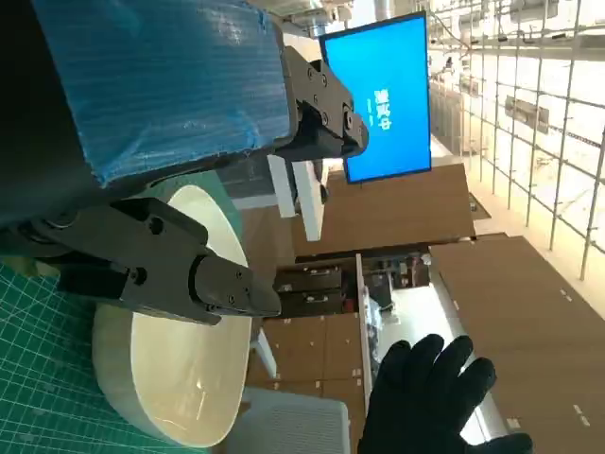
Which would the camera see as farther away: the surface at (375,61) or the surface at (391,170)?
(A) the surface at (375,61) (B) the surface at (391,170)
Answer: (B) the surface at (391,170)
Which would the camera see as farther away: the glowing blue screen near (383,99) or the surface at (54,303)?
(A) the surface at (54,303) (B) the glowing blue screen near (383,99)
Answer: (B) the glowing blue screen near (383,99)
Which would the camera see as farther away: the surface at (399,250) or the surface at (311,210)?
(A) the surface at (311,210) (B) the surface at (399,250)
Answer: (B) the surface at (399,250)
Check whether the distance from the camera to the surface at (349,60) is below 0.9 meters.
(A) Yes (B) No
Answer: (B) No
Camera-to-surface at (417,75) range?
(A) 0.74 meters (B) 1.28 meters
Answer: (B) 1.28 meters
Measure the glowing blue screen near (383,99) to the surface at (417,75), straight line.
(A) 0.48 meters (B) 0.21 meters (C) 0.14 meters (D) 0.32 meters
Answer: (C) 0.14 meters
